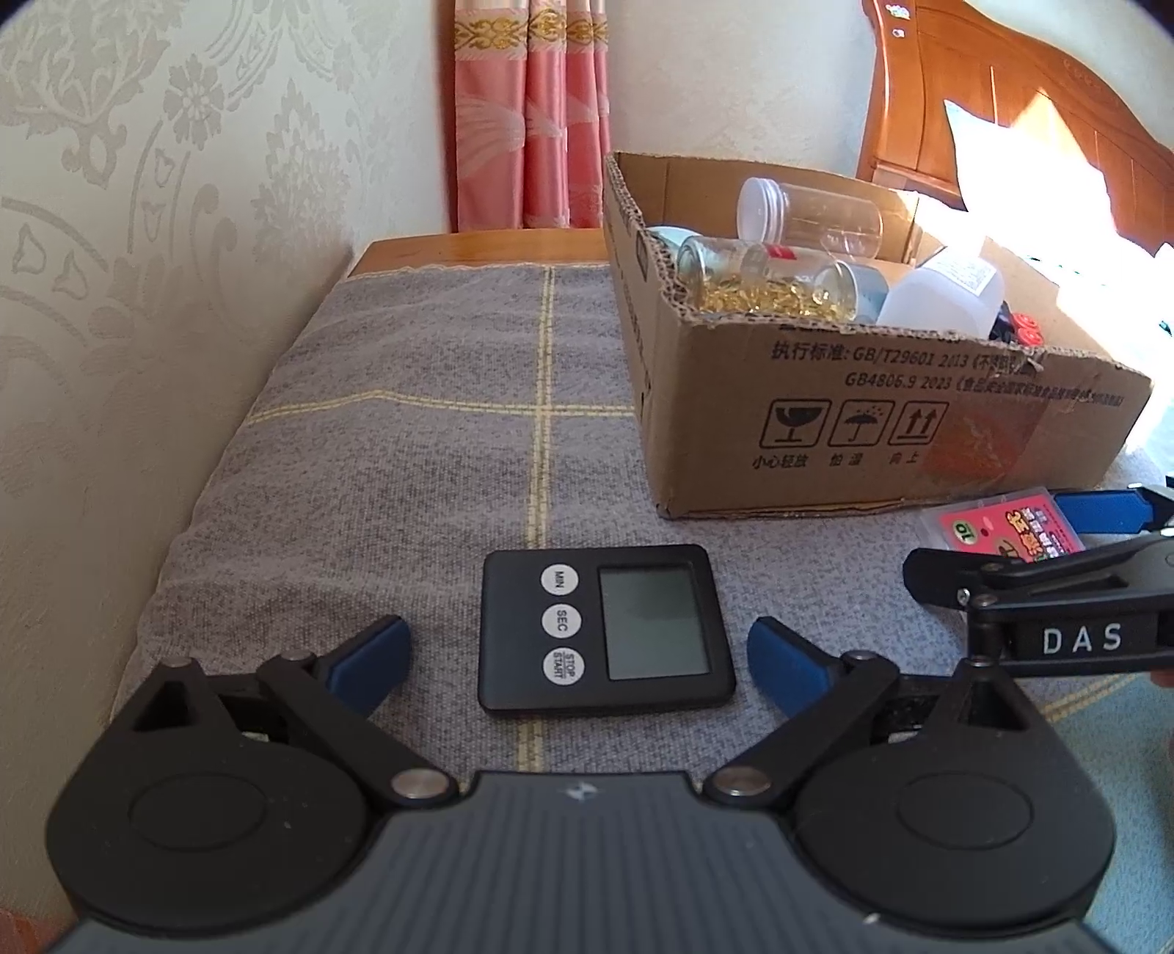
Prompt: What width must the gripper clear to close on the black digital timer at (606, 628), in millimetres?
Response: 69 mm

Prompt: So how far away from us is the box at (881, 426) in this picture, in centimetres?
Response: 15.7 cm

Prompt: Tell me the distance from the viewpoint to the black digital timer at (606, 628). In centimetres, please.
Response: 15.0 cm

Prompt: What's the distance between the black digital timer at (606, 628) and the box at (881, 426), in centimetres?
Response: 10.8 cm

